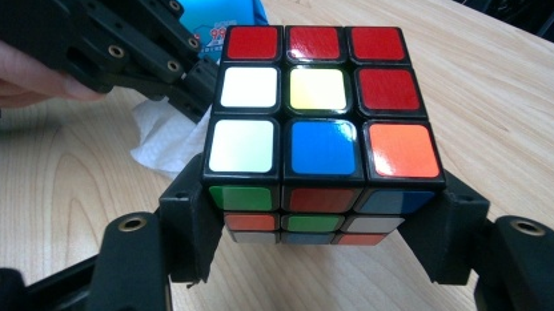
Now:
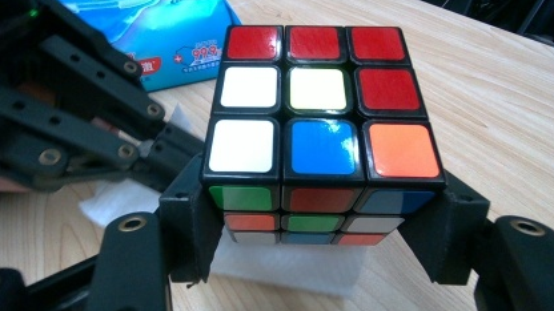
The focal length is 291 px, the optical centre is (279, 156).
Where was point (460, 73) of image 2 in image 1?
[482, 74]
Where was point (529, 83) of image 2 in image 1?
[553, 89]
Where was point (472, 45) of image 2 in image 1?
[495, 46]
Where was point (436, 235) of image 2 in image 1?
on the gripper
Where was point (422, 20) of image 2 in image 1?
[445, 17]
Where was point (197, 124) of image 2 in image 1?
hidden
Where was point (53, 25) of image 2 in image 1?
out of view
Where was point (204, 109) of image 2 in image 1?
hidden
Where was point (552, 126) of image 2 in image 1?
out of view
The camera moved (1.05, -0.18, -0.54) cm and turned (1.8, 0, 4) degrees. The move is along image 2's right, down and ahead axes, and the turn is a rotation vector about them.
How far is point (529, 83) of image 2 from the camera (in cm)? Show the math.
Match in image 1: (553, 89)
Lens distortion: small
Corrected for the turn = (553, 89) rotated by (-1.8, 0, -4) degrees = (546, 80)
Disparity in x = 546 − 529 = 17 px
Pixels from centre = 546 − 279 = 267 px
Depth = (focal length × move right − pixels from centre × move ahead) ÷ disparity = (291 × 1.05 − 267 × (-0.54)) ÷ 17 = (305.55 − (-144.18)) ÷ 17 = 449.73 ÷ 17 = 26.5 cm
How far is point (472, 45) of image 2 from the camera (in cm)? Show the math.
Match in image 1: (495, 46)
Lens distortion: small
Corrected for the turn = (495, 46) rotated by (-1.8, 0, -4) degrees = (485, 42)
Disparity in x = 485 − 472 = 13 px
Pixels from centre = 485 − 279 = 206 px
Depth = (focal length × move right − pixels from centre × move ahead) ÷ disparity = (291 × 1.05 − 206 × (-0.54)) ÷ 13 = (305.55 − (-111.24)) ÷ 13 = 416.79 ÷ 13 = 32.1 cm
